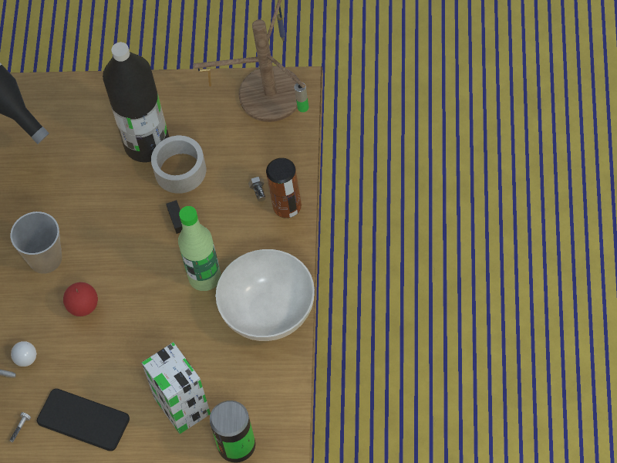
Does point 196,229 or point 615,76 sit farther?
point 615,76

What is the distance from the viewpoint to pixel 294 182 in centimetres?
350.9

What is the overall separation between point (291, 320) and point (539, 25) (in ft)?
4.298

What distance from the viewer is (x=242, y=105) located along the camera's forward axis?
3.716m

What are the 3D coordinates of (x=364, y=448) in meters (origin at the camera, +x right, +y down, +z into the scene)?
(0.115, 0.445, 4.019)

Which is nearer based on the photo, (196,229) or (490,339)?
(196,229)

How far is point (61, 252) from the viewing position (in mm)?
3579

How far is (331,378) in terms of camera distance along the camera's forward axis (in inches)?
161.50

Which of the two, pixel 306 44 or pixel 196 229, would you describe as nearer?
pixel 196 229

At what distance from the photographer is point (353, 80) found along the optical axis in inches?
175.60

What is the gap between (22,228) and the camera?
3552mm

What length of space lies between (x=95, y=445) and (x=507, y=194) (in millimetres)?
1274

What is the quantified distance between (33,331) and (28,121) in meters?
0.390

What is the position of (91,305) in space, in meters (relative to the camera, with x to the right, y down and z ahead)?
(-0.388, 0.133, 3.502)

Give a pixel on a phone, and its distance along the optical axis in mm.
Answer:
(83, 419), 3428 mm

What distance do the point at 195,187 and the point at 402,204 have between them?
770mm

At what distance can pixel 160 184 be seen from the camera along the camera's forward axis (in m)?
3.644

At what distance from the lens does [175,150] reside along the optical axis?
3.675 meters
